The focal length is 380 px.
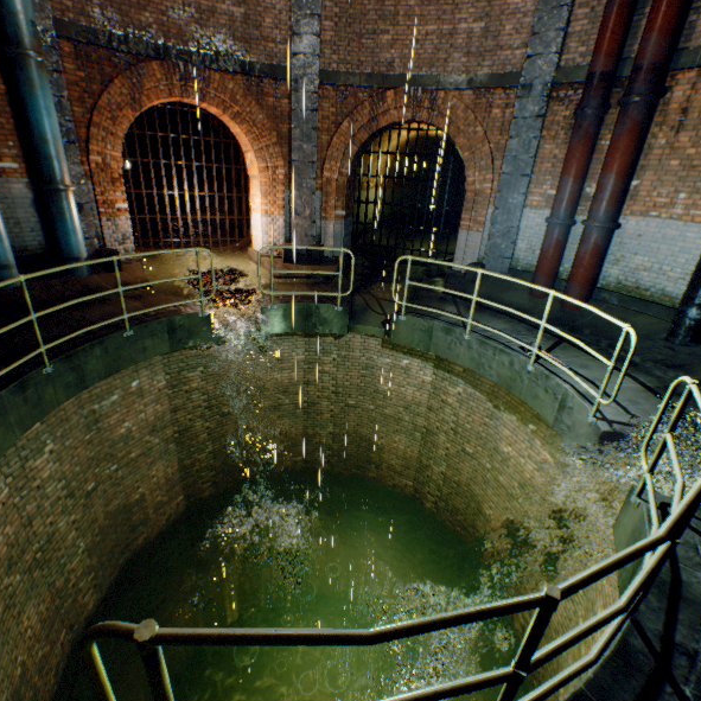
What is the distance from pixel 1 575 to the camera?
4.87m

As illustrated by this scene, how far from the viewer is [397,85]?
9.39m

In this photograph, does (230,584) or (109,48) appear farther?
(230,584)

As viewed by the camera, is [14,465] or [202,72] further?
[202,72]

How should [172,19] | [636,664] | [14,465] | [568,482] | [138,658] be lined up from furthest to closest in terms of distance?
[138,658] → [172,19] → [568,482] → [14,465] → [636,664]

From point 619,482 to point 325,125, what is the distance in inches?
394

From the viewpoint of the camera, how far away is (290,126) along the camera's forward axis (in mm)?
9855

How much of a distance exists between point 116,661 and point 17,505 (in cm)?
514

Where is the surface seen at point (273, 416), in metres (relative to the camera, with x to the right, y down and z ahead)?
(-1.97, 1.70, 9.70)

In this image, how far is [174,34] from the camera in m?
8.32

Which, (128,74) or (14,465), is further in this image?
(128,74)

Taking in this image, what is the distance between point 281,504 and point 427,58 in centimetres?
1229

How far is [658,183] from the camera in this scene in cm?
725

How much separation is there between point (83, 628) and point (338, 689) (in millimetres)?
8086

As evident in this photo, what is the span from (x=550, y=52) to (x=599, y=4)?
1.00 metres

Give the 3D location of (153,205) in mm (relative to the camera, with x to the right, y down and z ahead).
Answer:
(-11191, -8230, 21487)

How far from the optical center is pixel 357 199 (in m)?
13.4

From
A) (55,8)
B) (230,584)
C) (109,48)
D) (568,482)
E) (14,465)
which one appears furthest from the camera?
(230,584)

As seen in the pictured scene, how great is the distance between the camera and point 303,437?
10279 mm

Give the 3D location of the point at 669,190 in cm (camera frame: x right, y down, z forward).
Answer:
(597, -300, 712)

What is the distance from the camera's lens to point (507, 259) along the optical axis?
9640 mm

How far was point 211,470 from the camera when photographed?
30.8ft

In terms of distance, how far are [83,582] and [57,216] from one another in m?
6.96
